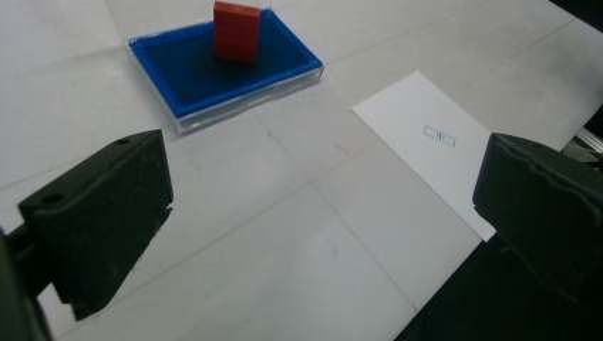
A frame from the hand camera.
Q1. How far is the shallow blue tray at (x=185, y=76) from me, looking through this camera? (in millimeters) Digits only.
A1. 230

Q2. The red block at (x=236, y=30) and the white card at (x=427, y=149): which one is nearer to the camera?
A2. red block

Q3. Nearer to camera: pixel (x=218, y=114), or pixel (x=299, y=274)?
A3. pixel (x=299, y=274)

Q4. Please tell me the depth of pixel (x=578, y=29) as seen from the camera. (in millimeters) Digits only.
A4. 463

